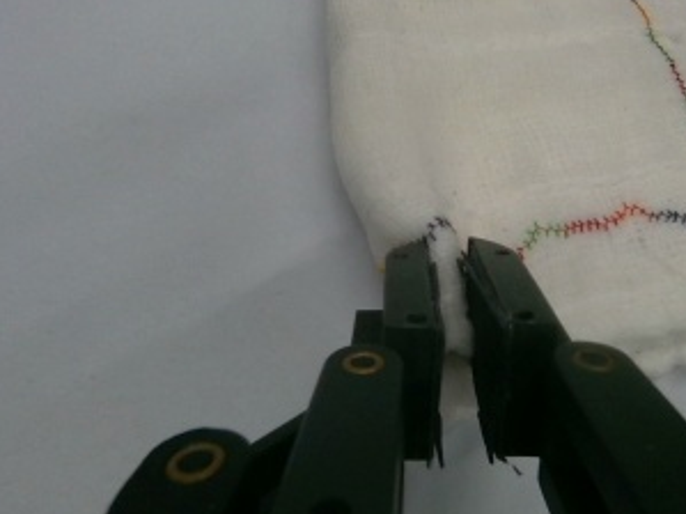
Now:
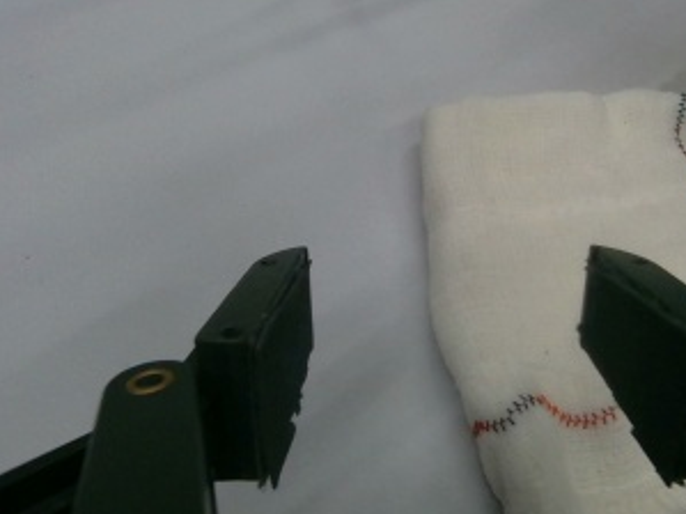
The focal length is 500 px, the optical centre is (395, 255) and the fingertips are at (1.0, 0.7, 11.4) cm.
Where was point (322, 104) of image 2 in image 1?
out of view
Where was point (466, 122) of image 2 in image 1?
out of view
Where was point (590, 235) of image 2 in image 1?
[512, 72]
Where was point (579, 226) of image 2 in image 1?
[500, 62]
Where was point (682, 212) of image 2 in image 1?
[618, 53]
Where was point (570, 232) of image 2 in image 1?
[488, 69]
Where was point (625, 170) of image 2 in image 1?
[557, 8]
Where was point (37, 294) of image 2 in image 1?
out of view
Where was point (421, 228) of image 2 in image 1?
[325, 68]
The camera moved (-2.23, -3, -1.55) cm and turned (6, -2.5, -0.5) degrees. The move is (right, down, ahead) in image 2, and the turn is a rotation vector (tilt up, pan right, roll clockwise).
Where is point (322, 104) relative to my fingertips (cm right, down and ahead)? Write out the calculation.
In image 1: out of view, so can't triangulate
Estimated depth ~ 19.3 cm
Right of the camera = (x - centre x) * depth / focal length = (322 - 395) * 19.3 / 500 = -2.8 cm
Down from the camera = (y - centre y) * depth / focal length = (104 - 255) * 19.3 / 500 = -5.8 cm
Offset = (right, down, depth) - fingertips = (-2.8, -5.8, 19.3) - (1.0, 0.7, 11.4) = (-3.8, -6.5, 7.9) cm
Is that point where the fingertips would close? no
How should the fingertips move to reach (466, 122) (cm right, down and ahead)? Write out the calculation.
In image 1: out of view, so can't triangulate
Estimated depth ~ 18.2 cm
Right of the camera = (x - centre x) * depth / focal length = (466 - 395) * 18.2 / 500 = 2.6 cm
Down from the camera = (y - centre y) * depth / focal length = (122 - 255) * 18.2 / 500 = -4.8 cm
Offset = (right, down, depth) - fingertips = (2.6, -4.8, 18.2) - (1.0, 0.7, 11.4) = (1.6, -5.5, 6.8) cm
Is that point where the fingertips would close? no
